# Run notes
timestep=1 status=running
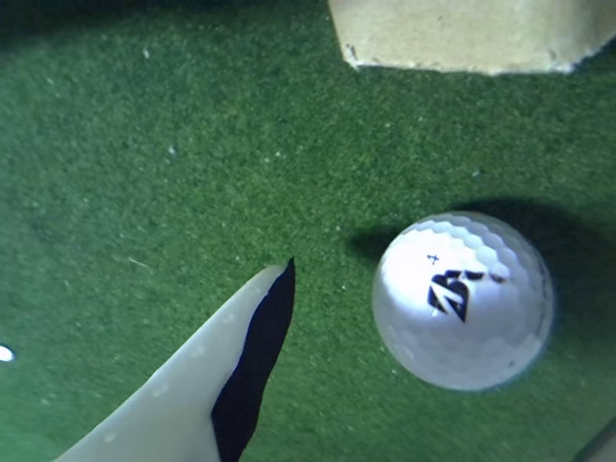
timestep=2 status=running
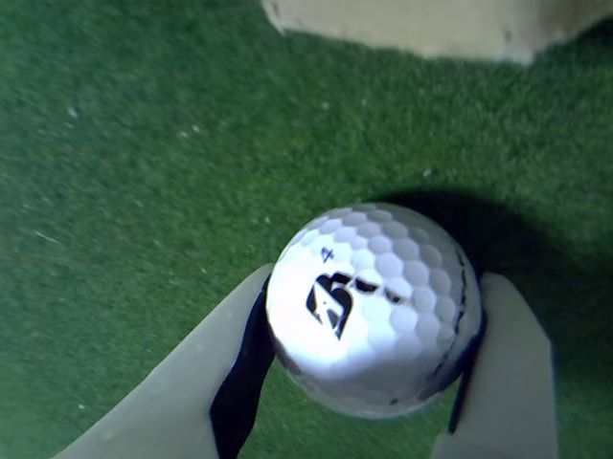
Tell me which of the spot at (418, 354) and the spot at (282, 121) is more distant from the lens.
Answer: My answer is the spot at (282, 121).
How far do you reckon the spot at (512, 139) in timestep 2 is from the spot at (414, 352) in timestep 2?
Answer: The distance is about 73 millimeters.
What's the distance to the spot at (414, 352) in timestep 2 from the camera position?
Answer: It's 73 millimeters away.
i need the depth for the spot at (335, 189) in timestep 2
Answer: Estimated at 106 millimeters.
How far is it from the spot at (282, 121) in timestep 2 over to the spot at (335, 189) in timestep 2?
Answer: Around 26 millimeters.
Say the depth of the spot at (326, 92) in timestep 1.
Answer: Maybe 103 millimeters.
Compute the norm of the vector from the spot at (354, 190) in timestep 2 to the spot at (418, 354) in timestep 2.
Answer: Close to 53 millimeters.
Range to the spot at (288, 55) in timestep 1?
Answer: Around 98 millimeters.
